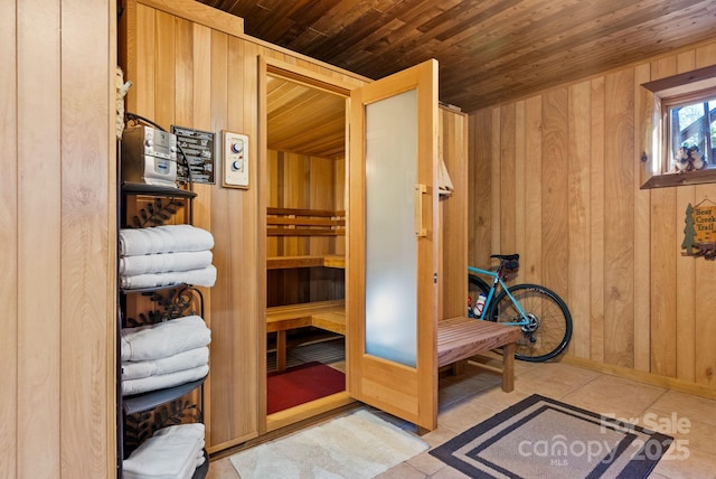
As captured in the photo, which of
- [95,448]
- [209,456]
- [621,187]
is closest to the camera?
[95,448]

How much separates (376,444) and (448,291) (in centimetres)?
143

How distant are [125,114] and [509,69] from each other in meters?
2.80

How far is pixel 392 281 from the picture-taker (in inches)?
91.3

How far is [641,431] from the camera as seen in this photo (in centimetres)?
218

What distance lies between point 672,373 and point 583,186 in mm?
1584

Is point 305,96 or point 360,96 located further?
point 305,96

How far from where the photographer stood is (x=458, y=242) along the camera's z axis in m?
3.10

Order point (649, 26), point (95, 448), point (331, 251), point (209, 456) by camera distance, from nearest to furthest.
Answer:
point (95, 448)
point (209, 456)
point (649, 26)
point (331, 251)

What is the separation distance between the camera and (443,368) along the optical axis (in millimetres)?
3104

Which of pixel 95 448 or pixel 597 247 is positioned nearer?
pixel 95 448

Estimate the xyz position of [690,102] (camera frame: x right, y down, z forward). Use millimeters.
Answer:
(2518, -1037, 2814)

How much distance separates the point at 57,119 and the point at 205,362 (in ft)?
3.40

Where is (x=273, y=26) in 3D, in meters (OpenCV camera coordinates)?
(-0.54, -1.36, 2.37)

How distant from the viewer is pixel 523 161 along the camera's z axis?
362 centimetres

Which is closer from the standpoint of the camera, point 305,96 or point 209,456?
point 209,456

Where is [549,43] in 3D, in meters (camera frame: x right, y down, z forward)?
(1.35, -1.38, 2.62)

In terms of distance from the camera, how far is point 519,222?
144 inches

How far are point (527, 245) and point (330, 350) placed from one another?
2.22 meters

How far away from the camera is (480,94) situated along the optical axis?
3.57m

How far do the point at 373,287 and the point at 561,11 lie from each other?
2.03m

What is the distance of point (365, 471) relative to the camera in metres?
1.80

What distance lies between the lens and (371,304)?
95.9 inches
